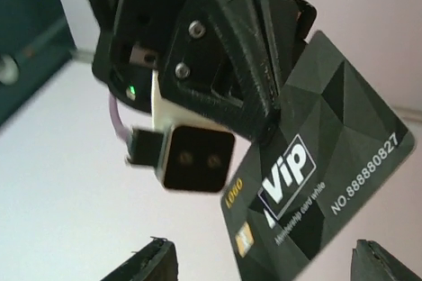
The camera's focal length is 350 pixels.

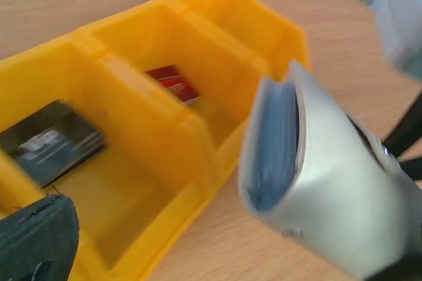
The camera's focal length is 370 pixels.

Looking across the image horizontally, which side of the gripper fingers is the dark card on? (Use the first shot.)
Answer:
right
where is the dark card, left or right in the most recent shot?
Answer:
left
